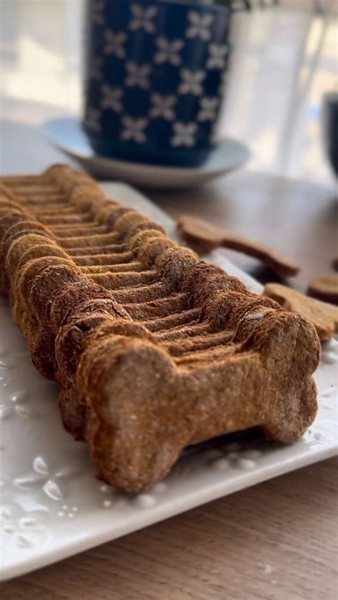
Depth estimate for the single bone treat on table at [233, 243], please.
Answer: About 52.5 centimetres.
